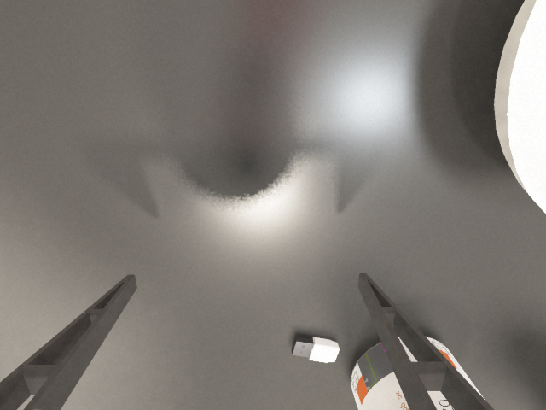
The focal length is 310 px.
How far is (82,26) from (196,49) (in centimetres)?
5.1

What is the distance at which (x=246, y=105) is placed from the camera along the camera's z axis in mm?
157

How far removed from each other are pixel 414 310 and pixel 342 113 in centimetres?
13.9

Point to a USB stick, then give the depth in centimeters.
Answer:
(316,348), 20.5 centimeters

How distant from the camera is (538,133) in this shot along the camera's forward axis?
0.539 feet

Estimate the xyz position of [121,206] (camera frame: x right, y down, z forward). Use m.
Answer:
(-0.084, 0.001, 0.173)

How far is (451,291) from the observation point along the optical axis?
0.204 meters

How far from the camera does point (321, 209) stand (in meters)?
0.179

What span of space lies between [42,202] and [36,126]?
4.0cm

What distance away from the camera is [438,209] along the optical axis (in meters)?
0.183

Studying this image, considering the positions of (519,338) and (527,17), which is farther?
(519,338)

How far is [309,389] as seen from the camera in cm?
23.0

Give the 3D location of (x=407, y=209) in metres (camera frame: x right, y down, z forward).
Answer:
(0.078, 0.003, 0.182)

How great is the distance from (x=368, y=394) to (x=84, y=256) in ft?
0.627

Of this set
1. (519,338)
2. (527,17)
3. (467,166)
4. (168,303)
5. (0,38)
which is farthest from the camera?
(519,338)

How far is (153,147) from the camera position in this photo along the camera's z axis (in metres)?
0.162

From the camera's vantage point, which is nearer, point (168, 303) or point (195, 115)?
point (195, 115)

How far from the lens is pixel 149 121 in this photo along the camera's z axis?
15.8cm
